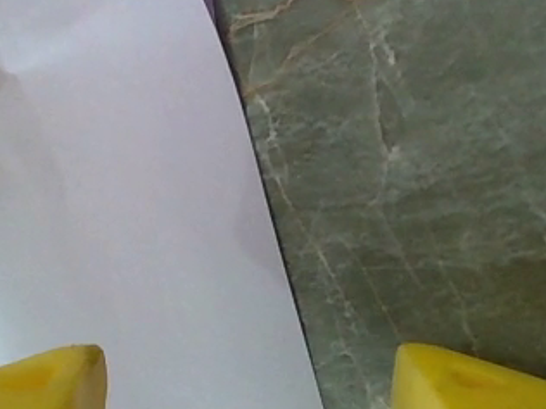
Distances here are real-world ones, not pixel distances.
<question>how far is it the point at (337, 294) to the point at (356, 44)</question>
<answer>3.8 cm</answer>
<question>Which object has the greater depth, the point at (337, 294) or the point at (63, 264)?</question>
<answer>the point at (63, 264)</answer>
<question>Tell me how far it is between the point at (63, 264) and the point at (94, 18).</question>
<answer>5.7 cm</answer>
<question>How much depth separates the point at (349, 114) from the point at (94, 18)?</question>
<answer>3.6 cm</answer>
